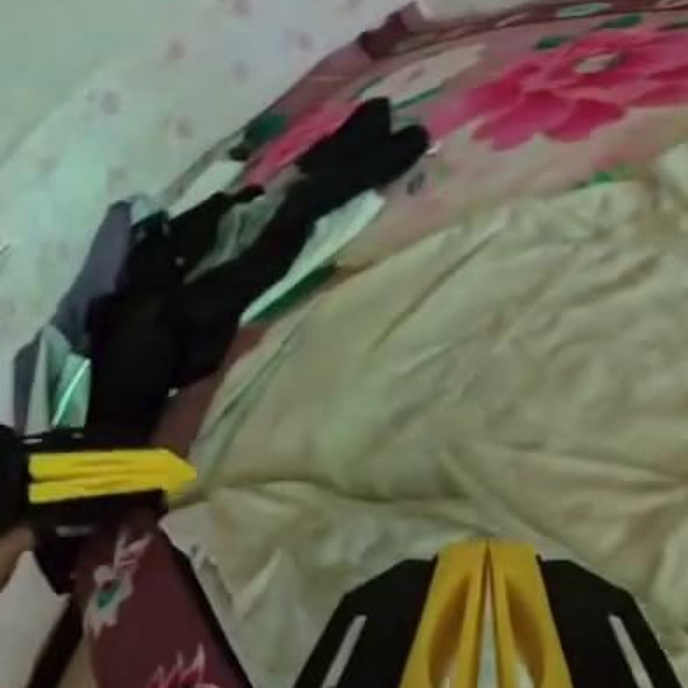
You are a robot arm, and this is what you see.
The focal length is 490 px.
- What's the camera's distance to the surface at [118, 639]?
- Around 0.475 m.
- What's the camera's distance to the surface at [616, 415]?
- Around 0.280 m.
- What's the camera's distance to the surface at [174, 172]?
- Around 1.820 m.
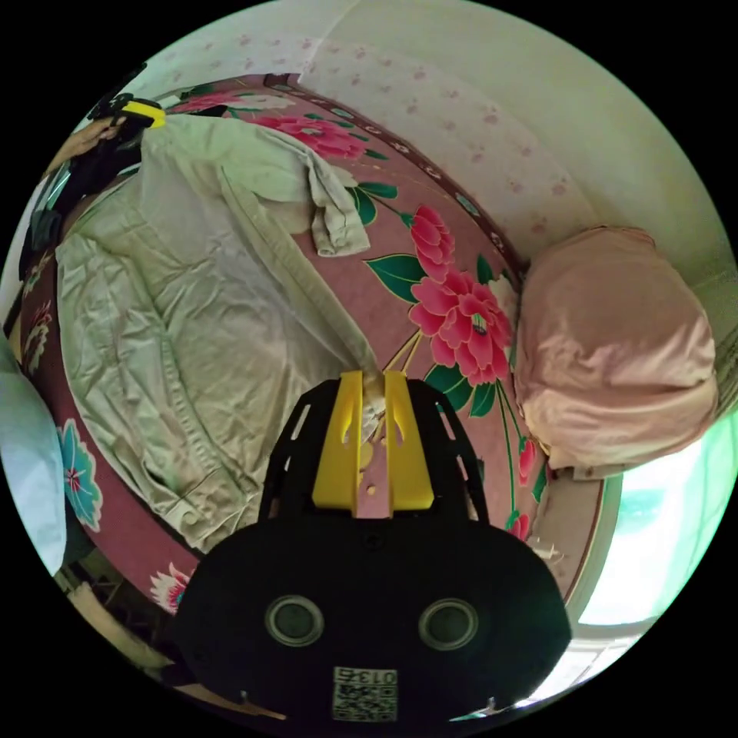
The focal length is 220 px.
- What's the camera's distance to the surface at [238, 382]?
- Around 0.276 m.
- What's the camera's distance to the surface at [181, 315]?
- Around 0.249 m.
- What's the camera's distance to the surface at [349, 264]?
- Around 0.432 m.
